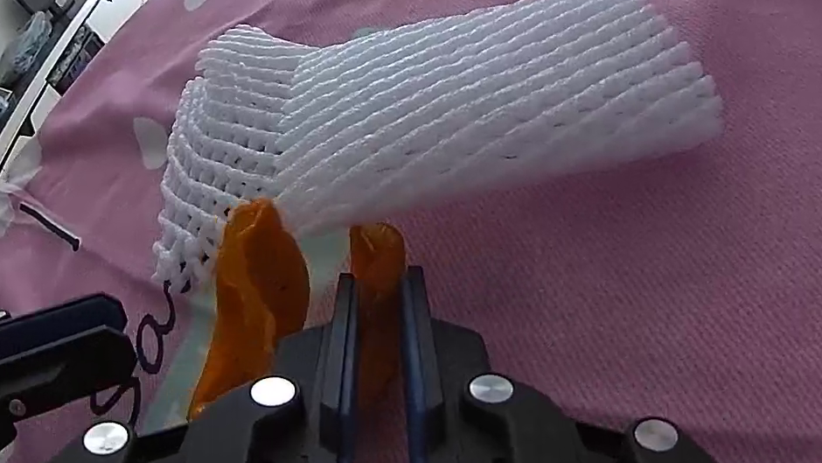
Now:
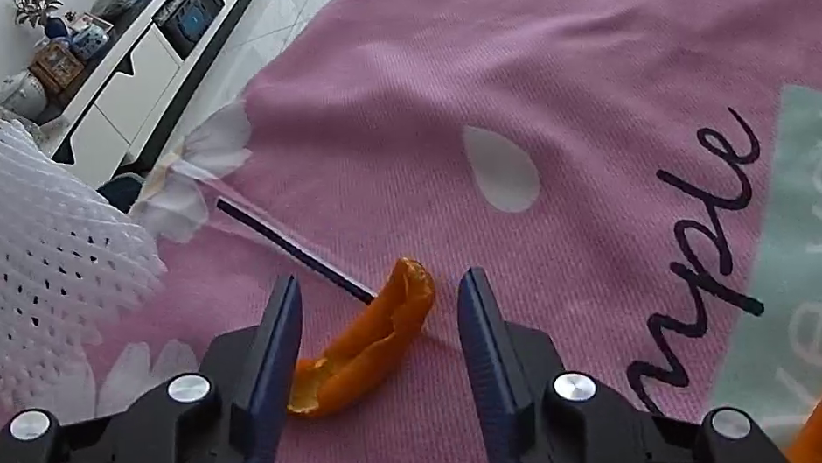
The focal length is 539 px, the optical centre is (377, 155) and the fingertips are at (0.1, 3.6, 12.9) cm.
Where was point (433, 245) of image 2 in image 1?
[110, 202]
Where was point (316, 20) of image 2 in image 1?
[94, 62]
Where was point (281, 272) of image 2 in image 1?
[43, 240]
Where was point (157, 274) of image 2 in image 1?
out of view
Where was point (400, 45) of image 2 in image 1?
[130, 71]
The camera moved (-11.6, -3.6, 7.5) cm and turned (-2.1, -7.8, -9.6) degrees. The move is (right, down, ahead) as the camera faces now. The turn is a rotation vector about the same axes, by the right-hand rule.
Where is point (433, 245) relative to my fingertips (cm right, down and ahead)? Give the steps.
Same point in image 1: (110, 202)
Lens distortion: too large to triangulate
Depth by eye: about 17.8 cm
Right of the camera = (x - centre x) * depth / focal length = (433 - 377) * 17.8 / 539 = 1.8 cm
Down from the camera = (y - centre y) * depth / focal length = (245 - 155) * 17.8 / 539 = 3.0 cm
From the fingertips = (right, down, depth) - fingertips = (1.8, 3.0, 17.8) - (0.1, 3.6, 12.9) = (1.7, -0.6, 4.9) cm
Between the fingers? no
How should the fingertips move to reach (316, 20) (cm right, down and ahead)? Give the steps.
Same point in image 1: (94, 62)
Lens distortion: too large to triangulate
Depth by eye: about 32.5 cm
Right of the camera: about -3.7 cm
Down from the camera: about -8.4 cm
From the fingertips = (right, down, depth) - fingertips = (-3.7, -8.4, 32.5) - (0.1, 3.6, 12.9) = (-3.8, -12.0, 19.6) cm
Between the fingers? no
